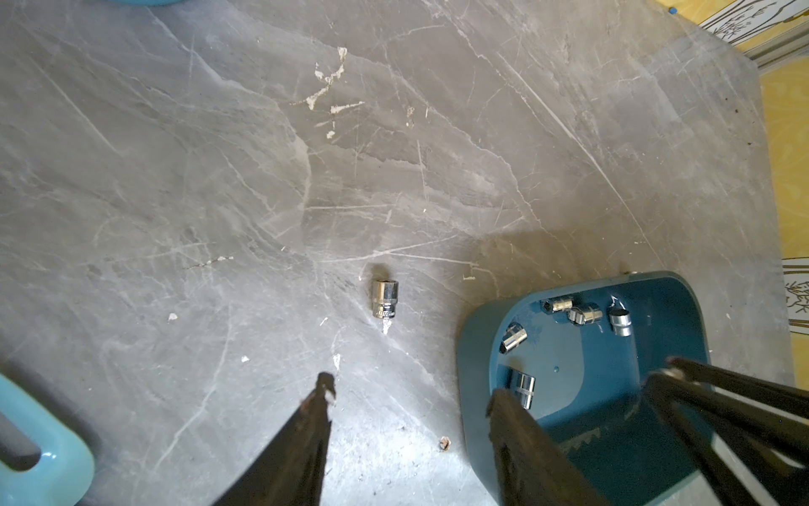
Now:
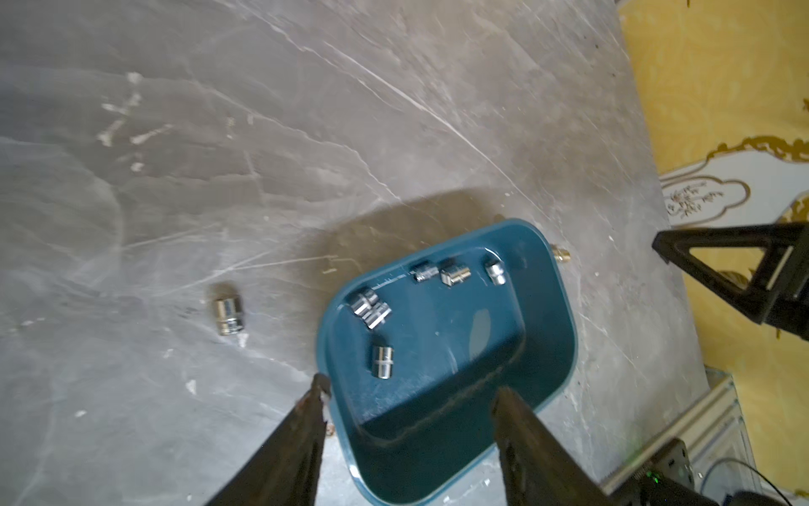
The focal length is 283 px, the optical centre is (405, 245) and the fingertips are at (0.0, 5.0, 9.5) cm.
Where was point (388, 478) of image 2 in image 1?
out of view
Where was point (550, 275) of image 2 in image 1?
[693, 341]
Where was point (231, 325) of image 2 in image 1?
[385, 310]
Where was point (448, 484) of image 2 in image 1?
out of view
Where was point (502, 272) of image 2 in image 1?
[629, 324]
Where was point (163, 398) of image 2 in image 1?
[312, 365]
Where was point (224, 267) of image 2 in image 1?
[383, 249]
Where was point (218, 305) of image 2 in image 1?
[379, 287]
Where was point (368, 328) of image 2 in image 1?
[505, 349]
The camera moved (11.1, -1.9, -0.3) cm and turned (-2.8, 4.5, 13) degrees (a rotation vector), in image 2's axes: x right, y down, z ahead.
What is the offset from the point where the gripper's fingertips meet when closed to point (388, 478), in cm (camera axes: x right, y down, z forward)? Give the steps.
In image 1: out of view, so can't triangulate
Estimated depth ≈ 22.0 cm
Right of the camera ≈ -1.3 cm
Down from the camera ≈ 17.0 cm
From the fingertips = (right, down, depth) − fingertips = (-1.3, 17.0, 22.0) − (0.0, 5.0, 9.5) = (-1.3, 12.0, 12.5) cm
Would closing now pinch that exact spot? no
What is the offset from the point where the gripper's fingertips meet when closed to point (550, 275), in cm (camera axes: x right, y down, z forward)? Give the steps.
In image 1: (693, 341)
Lens distortion: small
Corrected for the turn = (693, 341) rotated by (2.8, -4.5, -13) degrees = (660, 261)
Shift in x = 660 − 550 = 110 px
Pixels from centre = 660 − 405 = 255 px
Depth = (focal length × move right − pixels from centre × move ahead) ÷ shift = (283 × 11.1 − 255 × (-0.3)) ÷ 110 = (3141.3 − (-76.5)) ÷ 110 = 3217.8 ÷ 110 = 29.3 cm
Right of the camera ≈ 15.1 cm
Down from the camera ≈ 2.9 cm
From the fingertips = (right, down, depth) − fingertips = (15.1, 2.9, 29.3) − (0.0, 5.0, 9.5) = (15.1, -2.1, 19.8) cm
Would closing now pinch that exact spot? no
